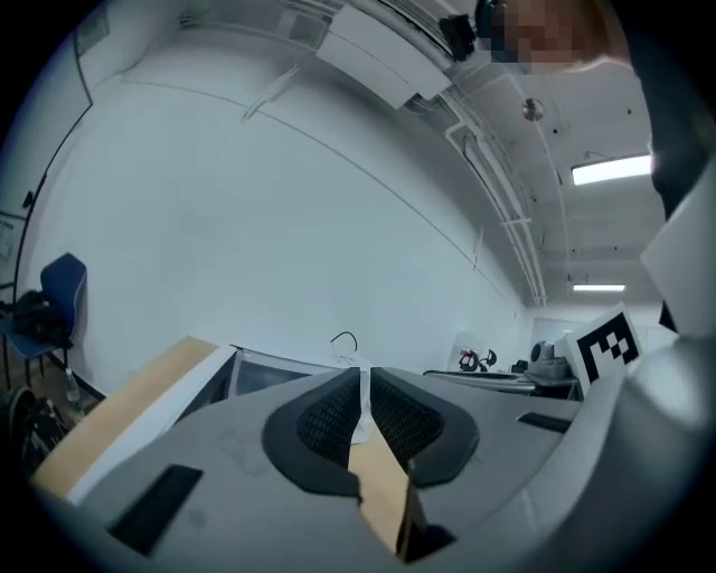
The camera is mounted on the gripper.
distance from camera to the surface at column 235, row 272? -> 0.718 m
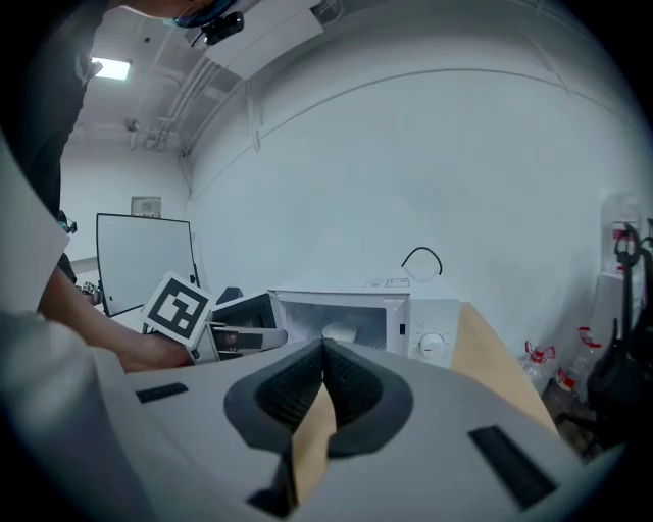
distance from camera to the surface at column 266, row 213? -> 1.099 m
